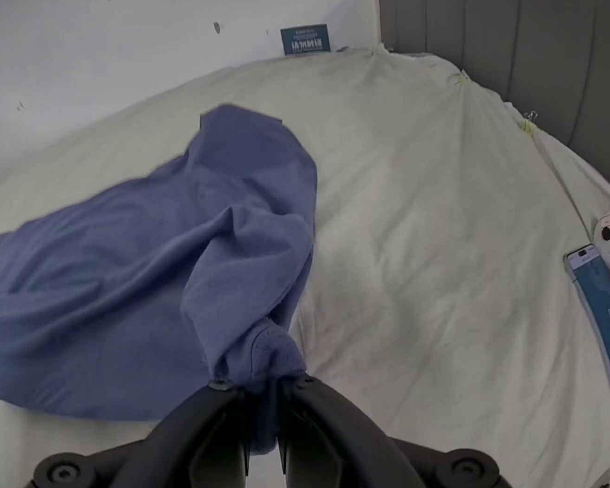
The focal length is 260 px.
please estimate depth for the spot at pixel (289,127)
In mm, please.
around 361 millimetres
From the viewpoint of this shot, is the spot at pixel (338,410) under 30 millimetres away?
no
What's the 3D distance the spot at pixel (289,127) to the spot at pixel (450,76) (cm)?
around 38.6 centimetres
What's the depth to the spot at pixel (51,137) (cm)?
around 76.8 centimetres
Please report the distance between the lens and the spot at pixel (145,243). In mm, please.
around 233 millimetres
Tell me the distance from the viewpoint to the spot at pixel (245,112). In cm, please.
around 31.2 centimetres
